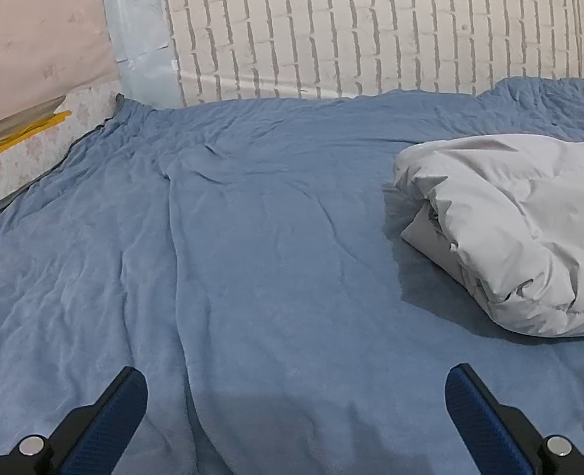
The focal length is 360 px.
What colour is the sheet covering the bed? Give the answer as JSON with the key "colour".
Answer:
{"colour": "blue"}
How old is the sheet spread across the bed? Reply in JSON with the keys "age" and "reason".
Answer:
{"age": null, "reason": "I can't tell the sheet's age from a photo."}
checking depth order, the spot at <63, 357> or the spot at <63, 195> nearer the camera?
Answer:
the spot at <63, 357>
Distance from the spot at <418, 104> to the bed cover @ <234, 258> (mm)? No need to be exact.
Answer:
967 mm
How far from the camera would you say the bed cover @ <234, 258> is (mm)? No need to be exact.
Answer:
446 mm
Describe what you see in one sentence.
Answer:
I see a bed with a wrinkled blue sheet, a bunched-up white padded fabric item lying on its right side, a cream ribbed headboard at the back, and the two dark tips of my gripper at the bottom corners.
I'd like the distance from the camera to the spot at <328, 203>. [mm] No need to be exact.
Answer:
554 mm
